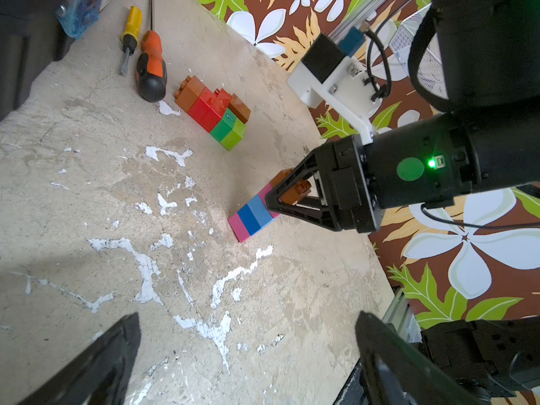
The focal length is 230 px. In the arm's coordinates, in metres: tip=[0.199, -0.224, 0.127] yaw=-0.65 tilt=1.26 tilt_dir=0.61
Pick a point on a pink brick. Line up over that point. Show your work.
Pink brick: at (236, 224)
Going straight down, the gripper lands at: (138, 353)
Offset right in the picture ~ 0.074 m
Offset up in the picture ~ 0.126 m
Picture right, in the arm's axes = (cos(yaw), sin(yaw)) = (cos(-0.65), sin(-0.65)) = (0.796, -0.605)
Picture up, in the arm's axes = (-sin(yaw), cos(yaw)) = (0.605, 0.796)
Move = offset right * picture right + offset up * picture up = 0.074 * (0.796, -0.605) + 0.126 * (0.605, 0.796) = (0.135, 0.056) m
Target = tip + move = (0.199, -0.224) + (0.135, 0.056) = (0.334, -0.168) m
Length of the move = sqrt(0.135**2 + 0.056**2) = 0.146 m
Lined up before the move (within 0.02 m)? 0.146 >= 0.02, so no
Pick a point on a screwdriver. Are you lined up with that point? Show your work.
Screwdriver: at (151, 65)
Going straight down, the gripper lands at: (138, 353)
Offset right in the picture ~ -0.077 m, ignoring height (the point only appears right of the landing spot because of the viewpoint)
Offset up in the picture ~ 0.245 m
Picture right, in the arm's axes = (cos(yaw), sin(yaw)) = (cos(-0.65), sin(-0.65)) = (0.796, -0.605)
Picture up, in the arm's axes = (-sin(yaw), cos(yaw)) = (0.605, 0.796)
Move = offset right * picture right + offset up * picture up = -0.077 * (0.796, -0.605) + 0.245 * (0.605, 0.796) = (0.087, 0.242) m
Target = tip + move = (0.199, -0.224) + (0.087, 0.242) = (0.286, 0.018) m
Length of the move = sqrt(0.087**2 + 0.242**2) = 0.257 m
Lined up (within 0.02 m)? 0.257 >= 0.02, so no
